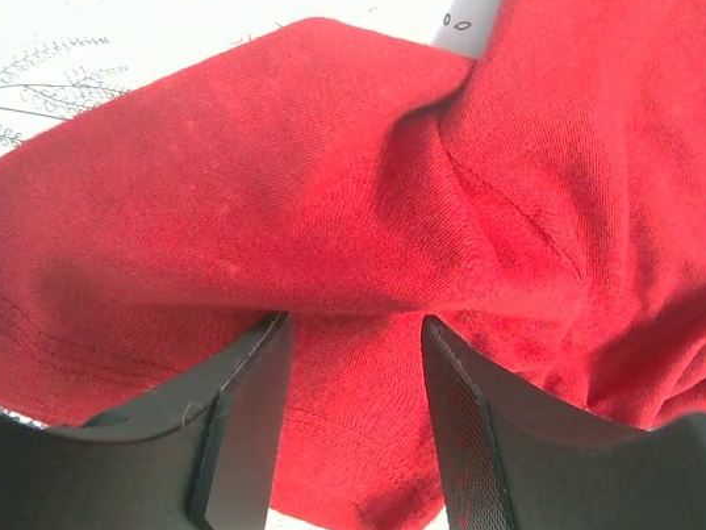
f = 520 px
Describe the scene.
A crumpled piece of red fabric with stitched seams fills most of the view. It lies on a white surface printed with thin black plant-like drawings. Two dark gripper fingers reach in from the bottom of the photo.

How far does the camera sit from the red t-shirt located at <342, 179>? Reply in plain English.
Measured from the camera, the red t-shirt located at <342, 179> is 13.0 centimeters away.

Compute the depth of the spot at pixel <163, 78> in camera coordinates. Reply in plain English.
Seen from the camera, the spot at pixel <163, 78> lies at a depth of 11.0 centimeters.

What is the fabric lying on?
The fabric is lying on a white surface with black line drawings.

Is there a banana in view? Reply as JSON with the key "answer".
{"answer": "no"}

